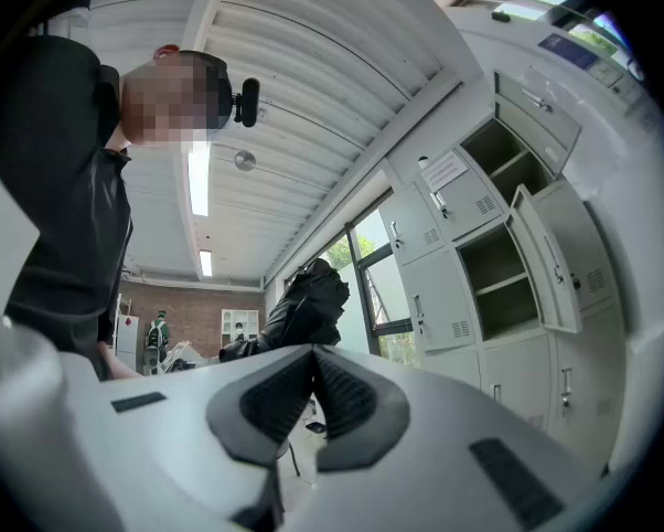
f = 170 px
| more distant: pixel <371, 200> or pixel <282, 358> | Pixel <371, 200>. |
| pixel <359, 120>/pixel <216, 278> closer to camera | Pixel <359, 120>. |
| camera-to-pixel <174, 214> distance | 193 cm. |
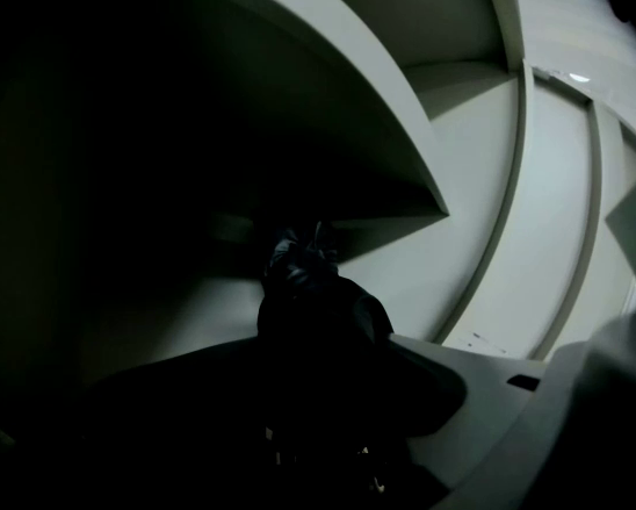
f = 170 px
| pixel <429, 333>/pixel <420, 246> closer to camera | Pixel <429, 333>. |
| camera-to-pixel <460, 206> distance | 14 cm. |
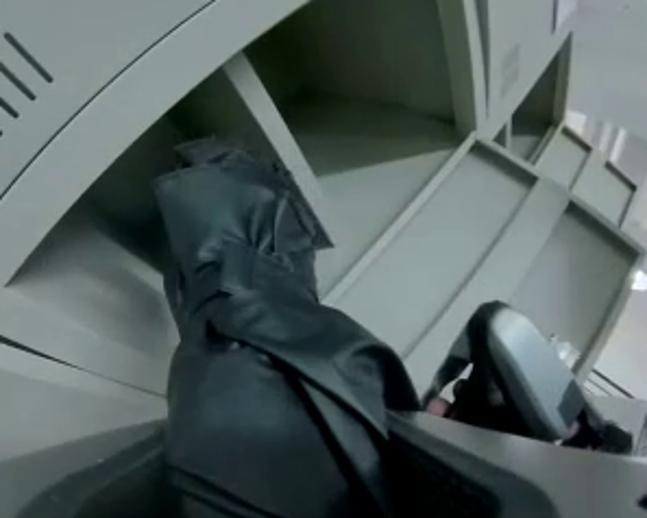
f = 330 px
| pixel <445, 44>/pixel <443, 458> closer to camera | Pixel <443, 458>. |
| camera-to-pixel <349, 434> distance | 9 cm. |
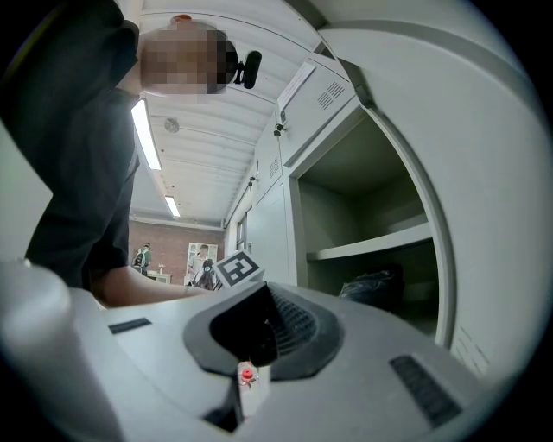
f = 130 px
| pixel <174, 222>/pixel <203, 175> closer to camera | Pixel <203, 175>. |
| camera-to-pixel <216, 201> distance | 362 cm. |
